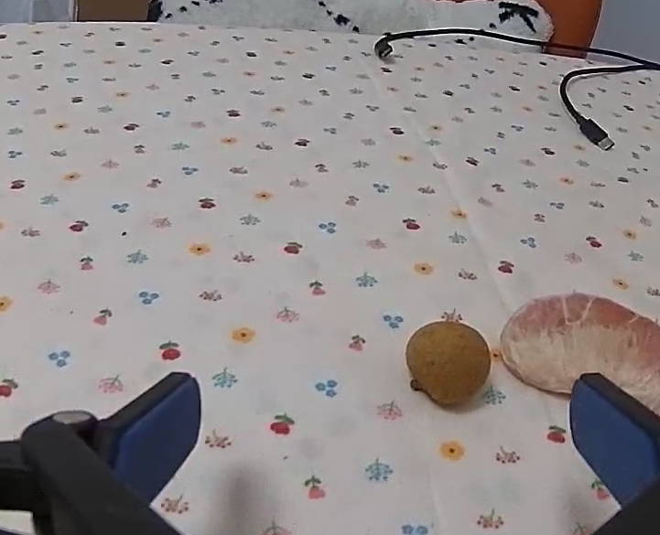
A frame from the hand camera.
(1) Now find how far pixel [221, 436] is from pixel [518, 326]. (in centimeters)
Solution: 10.9 cm
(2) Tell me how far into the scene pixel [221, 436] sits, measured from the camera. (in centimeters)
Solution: 19.9 cm
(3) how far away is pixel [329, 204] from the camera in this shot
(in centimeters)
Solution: 30.3 cm
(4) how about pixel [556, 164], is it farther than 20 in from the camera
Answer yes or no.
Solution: No
